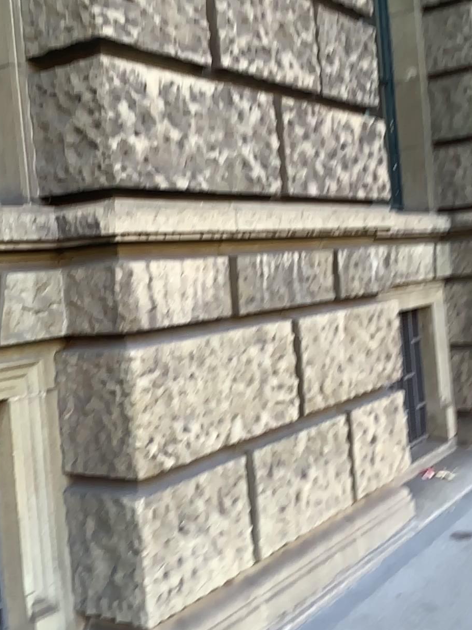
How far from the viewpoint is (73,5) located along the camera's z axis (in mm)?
2825

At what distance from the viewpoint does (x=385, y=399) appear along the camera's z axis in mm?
4445

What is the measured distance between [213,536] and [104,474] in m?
0.51

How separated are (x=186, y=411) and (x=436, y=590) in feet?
4.91

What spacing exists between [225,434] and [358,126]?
1913 millimetres

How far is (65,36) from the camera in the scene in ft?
9.36

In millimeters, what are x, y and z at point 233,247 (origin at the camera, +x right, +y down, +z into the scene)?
(-11, -275, 3357)

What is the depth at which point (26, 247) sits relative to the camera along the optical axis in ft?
9.18

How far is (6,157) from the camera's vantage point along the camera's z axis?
3028 mm

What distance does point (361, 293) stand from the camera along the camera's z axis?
4296 mm

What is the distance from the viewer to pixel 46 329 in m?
2.89

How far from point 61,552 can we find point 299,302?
1.48 m

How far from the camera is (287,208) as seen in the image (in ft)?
12.1

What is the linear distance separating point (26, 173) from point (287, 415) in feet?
5.03

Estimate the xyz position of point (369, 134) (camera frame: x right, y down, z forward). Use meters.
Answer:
(0.73, -0.98, 4.44)

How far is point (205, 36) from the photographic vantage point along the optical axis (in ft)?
10.8

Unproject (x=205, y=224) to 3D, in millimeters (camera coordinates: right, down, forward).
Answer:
(-118, -356, 3221)

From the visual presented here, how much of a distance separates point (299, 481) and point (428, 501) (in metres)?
1.41
